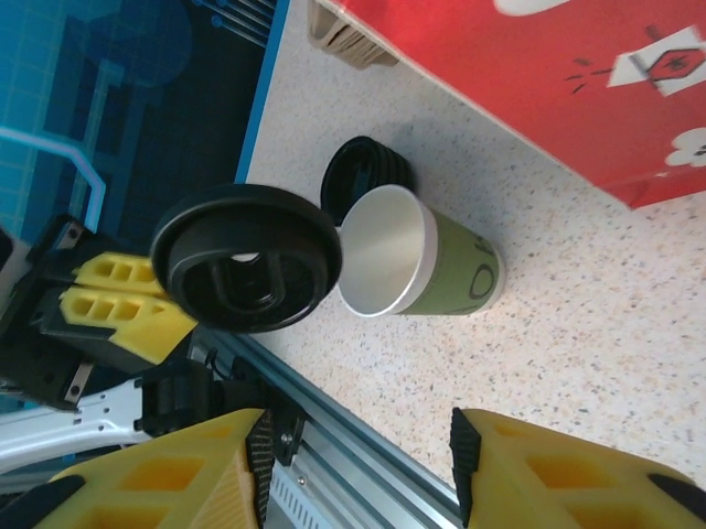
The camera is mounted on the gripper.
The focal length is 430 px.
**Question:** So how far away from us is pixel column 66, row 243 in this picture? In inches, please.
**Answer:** Roughly 9.7 in from the viewpoint.

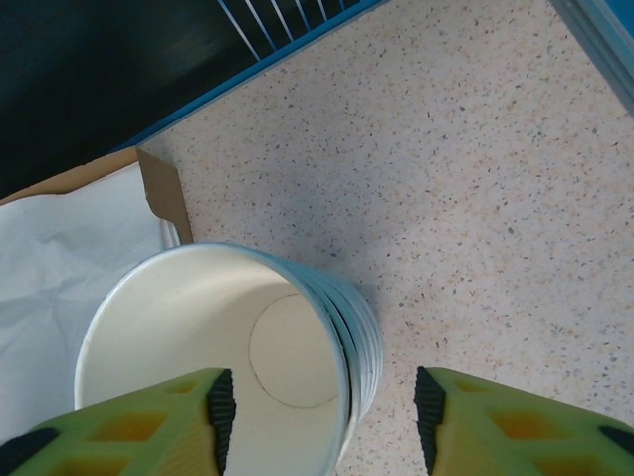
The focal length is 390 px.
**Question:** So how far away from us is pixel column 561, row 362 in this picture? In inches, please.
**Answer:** Roughly 10.6 in from the viewpoint.

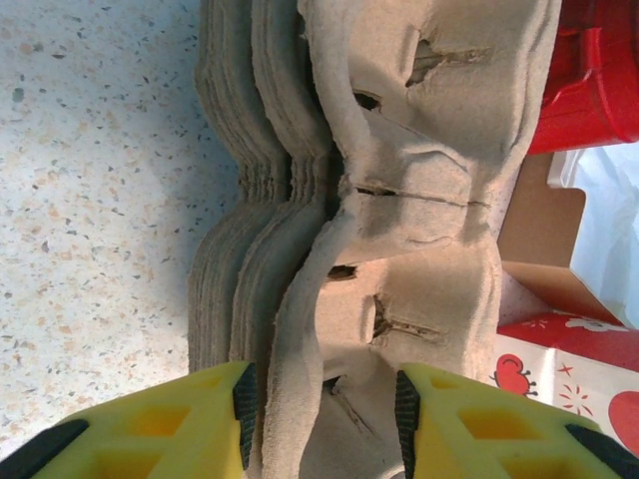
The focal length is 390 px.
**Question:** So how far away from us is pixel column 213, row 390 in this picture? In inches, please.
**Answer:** Roughly 2.9 in from the viewpoint.

